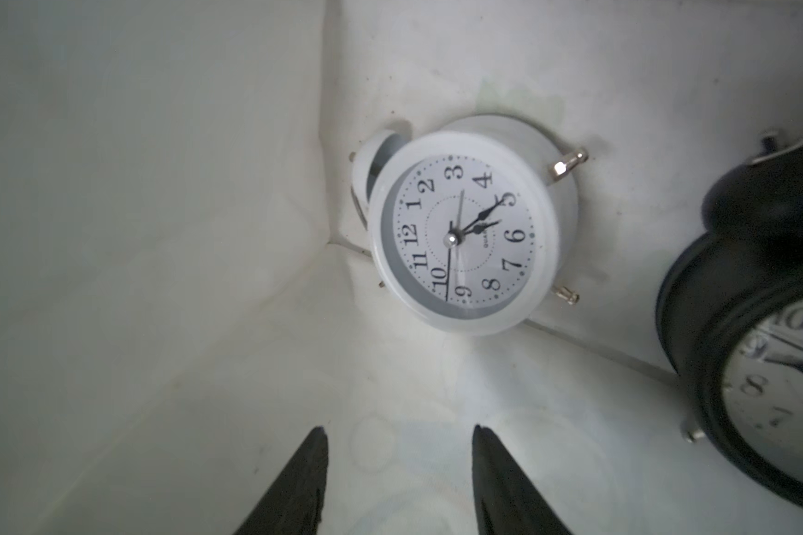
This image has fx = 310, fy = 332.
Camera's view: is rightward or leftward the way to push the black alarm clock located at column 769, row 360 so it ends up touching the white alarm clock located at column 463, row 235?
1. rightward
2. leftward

2.

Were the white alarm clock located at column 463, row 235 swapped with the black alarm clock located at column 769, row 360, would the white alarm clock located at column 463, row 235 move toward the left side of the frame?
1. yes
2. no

2.

